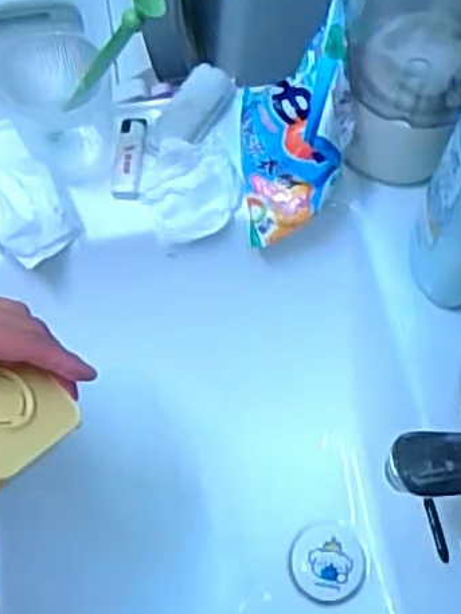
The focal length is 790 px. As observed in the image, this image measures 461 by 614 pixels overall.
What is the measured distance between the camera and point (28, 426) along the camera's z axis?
1.480ft

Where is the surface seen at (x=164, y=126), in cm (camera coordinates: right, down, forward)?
(-5.5, -15.0, 66.3)

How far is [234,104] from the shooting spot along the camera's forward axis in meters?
0.706

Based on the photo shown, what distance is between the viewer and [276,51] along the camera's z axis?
101.4 cm

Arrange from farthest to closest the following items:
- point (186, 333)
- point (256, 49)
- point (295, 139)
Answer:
point (256, 49) → point (186, 333) → point (295, 139)

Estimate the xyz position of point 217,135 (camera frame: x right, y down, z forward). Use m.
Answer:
(-0.012, -0.151, 0.700)

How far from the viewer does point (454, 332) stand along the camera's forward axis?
0.647 m

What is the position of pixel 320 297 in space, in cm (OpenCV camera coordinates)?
(7.9, -0.8, 69.2)

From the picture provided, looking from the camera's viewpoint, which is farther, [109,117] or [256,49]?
[256,49]

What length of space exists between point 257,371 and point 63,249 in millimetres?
198

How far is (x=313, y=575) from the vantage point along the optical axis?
68.3 centimetres

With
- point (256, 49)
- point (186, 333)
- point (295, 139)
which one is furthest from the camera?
point (256, 49)

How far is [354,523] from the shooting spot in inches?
27.20

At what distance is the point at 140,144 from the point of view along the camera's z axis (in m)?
0.687

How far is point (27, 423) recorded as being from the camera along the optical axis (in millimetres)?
452

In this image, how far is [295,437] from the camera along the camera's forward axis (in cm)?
70.6

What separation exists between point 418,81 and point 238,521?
39.7cm

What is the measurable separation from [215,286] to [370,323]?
0.139 metres

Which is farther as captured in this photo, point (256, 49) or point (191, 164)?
point (256, 49)

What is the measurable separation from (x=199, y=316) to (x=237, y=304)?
0.114 ft

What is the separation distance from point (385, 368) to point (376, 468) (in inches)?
3.48

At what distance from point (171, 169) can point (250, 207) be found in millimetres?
74
